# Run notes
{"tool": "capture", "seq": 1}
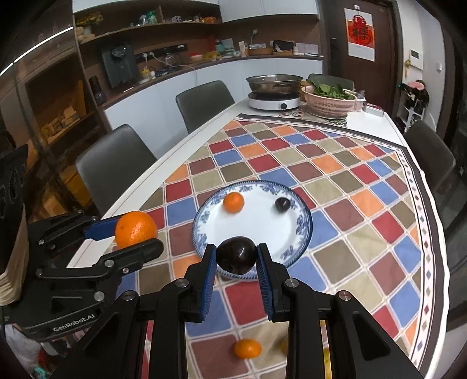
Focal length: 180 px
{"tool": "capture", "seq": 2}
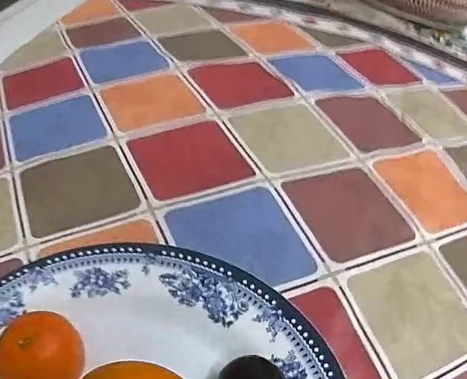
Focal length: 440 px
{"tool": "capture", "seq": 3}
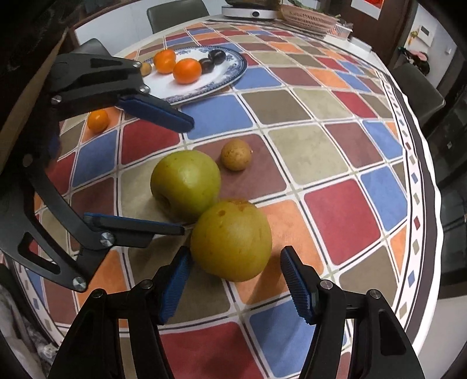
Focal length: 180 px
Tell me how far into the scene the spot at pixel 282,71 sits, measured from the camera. 9.1 inches
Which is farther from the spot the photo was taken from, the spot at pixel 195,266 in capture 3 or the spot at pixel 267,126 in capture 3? The spot at pixel 267,126 in capture 3
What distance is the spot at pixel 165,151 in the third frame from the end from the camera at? 45.7 inches
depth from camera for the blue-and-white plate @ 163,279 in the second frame 8.3 inches
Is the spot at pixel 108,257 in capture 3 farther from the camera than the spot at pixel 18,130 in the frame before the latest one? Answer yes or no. No
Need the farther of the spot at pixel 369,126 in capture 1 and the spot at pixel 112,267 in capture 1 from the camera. The spot at pixel 369,126 in capture 1
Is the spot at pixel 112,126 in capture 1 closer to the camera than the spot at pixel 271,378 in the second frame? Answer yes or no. No
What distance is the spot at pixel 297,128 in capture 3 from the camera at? 7.0 inches
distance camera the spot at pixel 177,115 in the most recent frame 4.4 inches
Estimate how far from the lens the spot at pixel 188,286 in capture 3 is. 4.6 inches
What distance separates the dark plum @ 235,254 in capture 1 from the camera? 4.2 inches
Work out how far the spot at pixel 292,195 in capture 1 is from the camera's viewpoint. 13.7 inches
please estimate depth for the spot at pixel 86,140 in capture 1 33.5 inches
